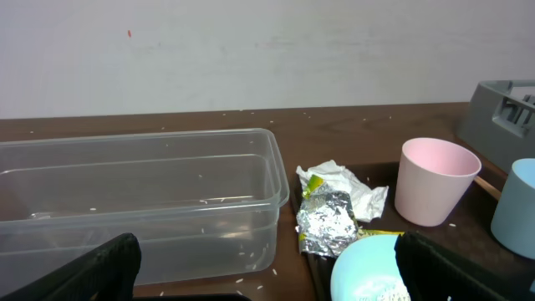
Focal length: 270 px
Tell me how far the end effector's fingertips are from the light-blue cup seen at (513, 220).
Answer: 11.7 in.
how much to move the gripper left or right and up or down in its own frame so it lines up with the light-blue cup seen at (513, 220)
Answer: Right by 9.5 in / down by 4.2 in.
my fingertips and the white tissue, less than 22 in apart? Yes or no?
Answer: Yes.
